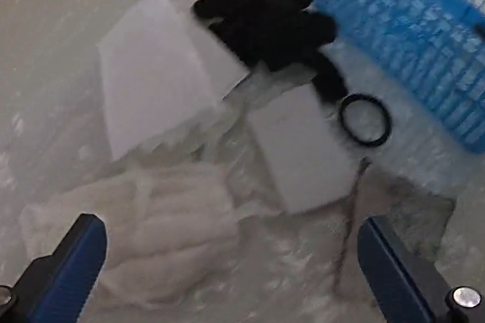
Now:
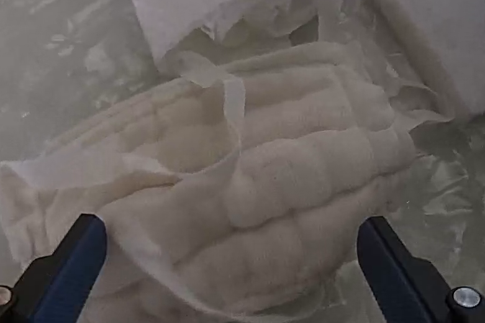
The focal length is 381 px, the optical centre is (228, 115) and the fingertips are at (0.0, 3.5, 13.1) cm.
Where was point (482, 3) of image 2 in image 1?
[327, 138]
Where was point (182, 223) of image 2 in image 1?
[113, 249]
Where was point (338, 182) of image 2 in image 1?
[187, 240]
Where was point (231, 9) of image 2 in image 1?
[154, 140]
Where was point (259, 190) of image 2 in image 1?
[147, 238]
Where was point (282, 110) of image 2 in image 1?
[169, 199]
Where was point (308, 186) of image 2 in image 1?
[169, 240]
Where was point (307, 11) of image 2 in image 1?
[199, 142]
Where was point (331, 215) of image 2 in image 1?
[184, 256]
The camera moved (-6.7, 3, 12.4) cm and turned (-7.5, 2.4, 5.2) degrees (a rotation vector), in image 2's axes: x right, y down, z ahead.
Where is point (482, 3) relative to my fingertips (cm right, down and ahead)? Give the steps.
Match in image 1: (327, 138)
Lens distortion: too large to triangulate
Depth by eye ≈ 16.0 cm
Right of the camera ≈ 13.3 cm
Down from the camera ≈ -5.8 cm
Offset = (right, down, depth) - fingertips = (13.3, -5.8, 16.0) - (0.0, 3.5, 13.1) = (13.3, -9.3, 2.9) cm
Between the fingers? no
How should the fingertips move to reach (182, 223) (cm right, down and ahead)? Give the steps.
Match in image 1: (113, 249)
Lens distortion: too large to triangulate
Depth by eye ≈ 11.6 cm
Right of the camera = (x - centre x) * depth / focal length = (182 - 228) * 11.6 / 381 = -1.4 cm
Down from the camera = (y - centre y) * depth / focal length = (223 - 115) * 11.6 / 381 = 3.3 cm
Offset = (right, down, depth) - fingertips = (-1.4, 3.3, 11.6) - (0.0, 3.5, 13.1) = (-1.4, -0.2, -1.5) cm
Between the fingers? yes
